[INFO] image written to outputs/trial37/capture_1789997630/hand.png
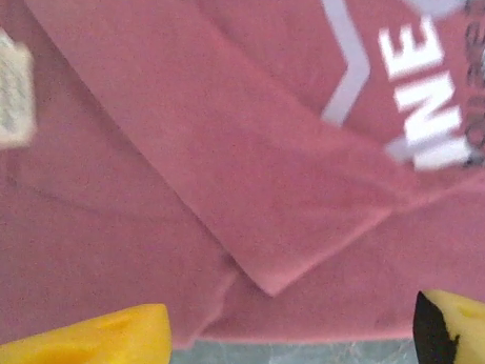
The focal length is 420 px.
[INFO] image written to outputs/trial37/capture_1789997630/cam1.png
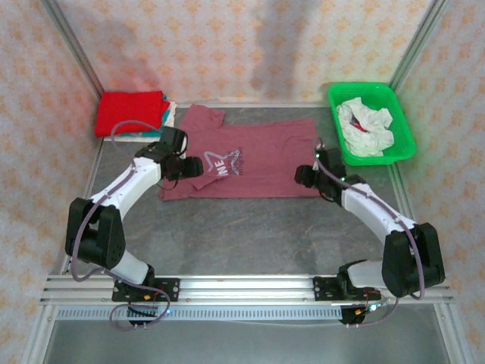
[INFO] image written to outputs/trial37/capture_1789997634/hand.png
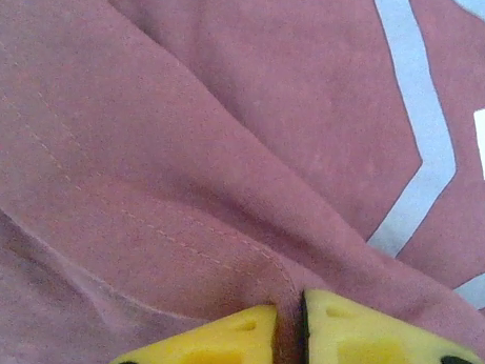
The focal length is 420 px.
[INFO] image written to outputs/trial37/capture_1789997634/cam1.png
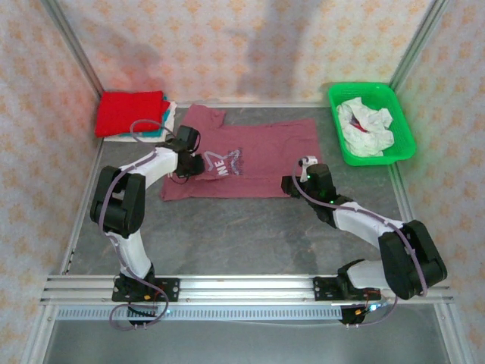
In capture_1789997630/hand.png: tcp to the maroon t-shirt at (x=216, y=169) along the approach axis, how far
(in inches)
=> Estimated 4.0 inches.
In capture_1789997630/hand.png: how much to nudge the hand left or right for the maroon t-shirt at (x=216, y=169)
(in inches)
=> For the maroon t-shirt at (x=216, y=169): 1.4 inches to the left.
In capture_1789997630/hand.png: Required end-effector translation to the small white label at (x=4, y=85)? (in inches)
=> Should be 4.7 inches to the left, 1.0 inches up and 3.8 inches forward.
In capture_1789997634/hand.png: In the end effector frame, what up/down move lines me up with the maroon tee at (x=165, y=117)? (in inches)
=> Should be 1.3 inches up.
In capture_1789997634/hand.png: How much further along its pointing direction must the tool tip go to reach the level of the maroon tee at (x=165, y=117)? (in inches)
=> Something like 1.4 inches.
